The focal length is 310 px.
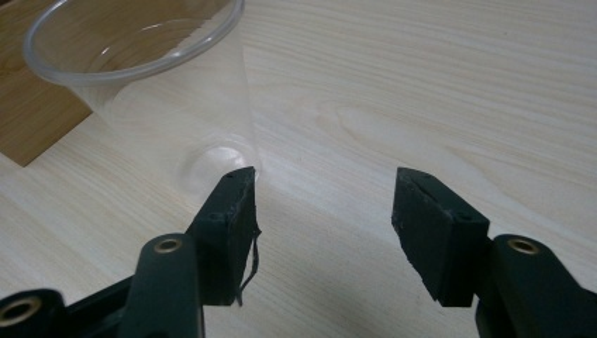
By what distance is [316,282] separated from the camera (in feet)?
0.448

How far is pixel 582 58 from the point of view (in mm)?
206

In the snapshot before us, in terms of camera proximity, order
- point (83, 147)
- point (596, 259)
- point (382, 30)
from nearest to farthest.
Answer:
point (596, 259), point (83, 147), point (382, 30)

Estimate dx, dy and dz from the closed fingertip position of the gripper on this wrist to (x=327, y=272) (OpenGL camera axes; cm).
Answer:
(0.5, -4.1, -2.6)

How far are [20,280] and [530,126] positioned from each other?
0.284 m

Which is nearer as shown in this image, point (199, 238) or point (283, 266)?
point (199, 238)

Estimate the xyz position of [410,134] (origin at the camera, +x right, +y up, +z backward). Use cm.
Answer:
(6.6, 2.0, -18.0)

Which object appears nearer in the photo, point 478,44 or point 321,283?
point 321,283

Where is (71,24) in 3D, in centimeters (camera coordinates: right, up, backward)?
(-8.6, 5.5, -11.6)

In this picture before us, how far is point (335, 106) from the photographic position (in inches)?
7.84

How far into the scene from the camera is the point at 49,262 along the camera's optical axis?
15.3cm

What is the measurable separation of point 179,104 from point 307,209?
8.2 centimetres

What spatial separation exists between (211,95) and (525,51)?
0.743ft

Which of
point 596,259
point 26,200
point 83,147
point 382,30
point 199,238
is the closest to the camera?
point 199,238

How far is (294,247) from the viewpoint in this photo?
14.7 cm

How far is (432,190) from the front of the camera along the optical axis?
0.080m

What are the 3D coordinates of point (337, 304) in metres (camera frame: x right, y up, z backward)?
(0.017, -0.058, -0.131)

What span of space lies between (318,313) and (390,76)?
159mm

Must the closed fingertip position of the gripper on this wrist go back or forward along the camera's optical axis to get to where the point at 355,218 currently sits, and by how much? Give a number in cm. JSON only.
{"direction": "forward", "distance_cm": 4.0}

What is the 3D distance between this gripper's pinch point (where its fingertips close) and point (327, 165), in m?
0.061

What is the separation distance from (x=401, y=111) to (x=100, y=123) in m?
0.202

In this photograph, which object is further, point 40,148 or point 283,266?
point 40,148

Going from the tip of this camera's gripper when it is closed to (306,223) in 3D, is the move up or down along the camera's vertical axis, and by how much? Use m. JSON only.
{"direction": "down", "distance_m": 0.021}

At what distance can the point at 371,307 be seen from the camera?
12.9 cm

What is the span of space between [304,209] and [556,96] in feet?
0.565

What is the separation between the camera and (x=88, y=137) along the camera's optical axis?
0.666 ft

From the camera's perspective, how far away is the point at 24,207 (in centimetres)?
17.5
